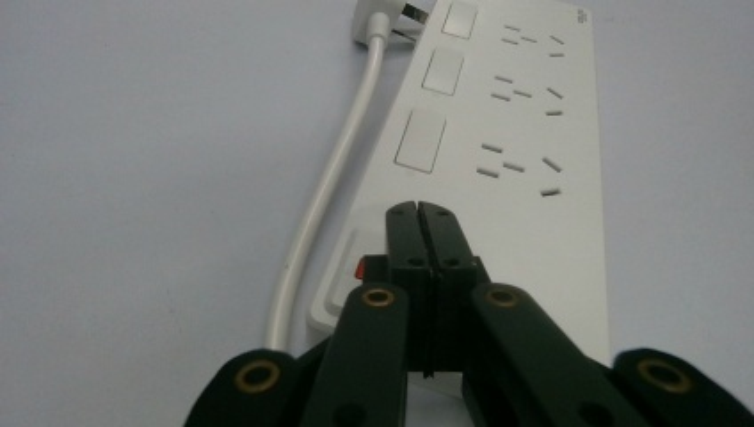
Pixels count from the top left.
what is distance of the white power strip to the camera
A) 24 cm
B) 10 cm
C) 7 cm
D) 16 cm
D)
